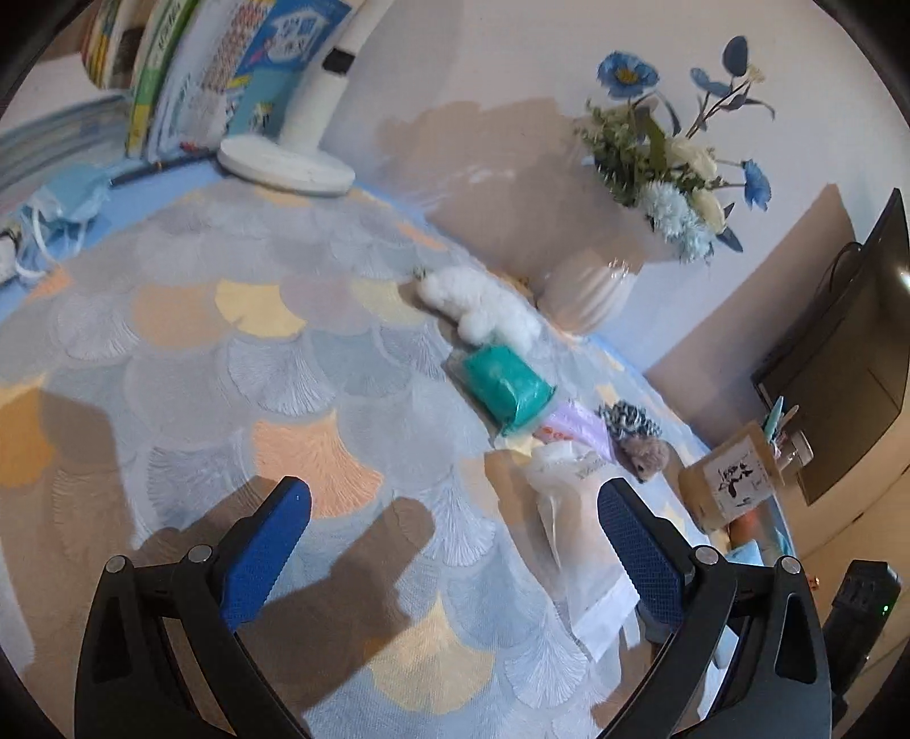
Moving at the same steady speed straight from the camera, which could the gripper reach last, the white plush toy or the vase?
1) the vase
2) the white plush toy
1)

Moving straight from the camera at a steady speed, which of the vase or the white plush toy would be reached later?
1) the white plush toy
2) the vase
2)

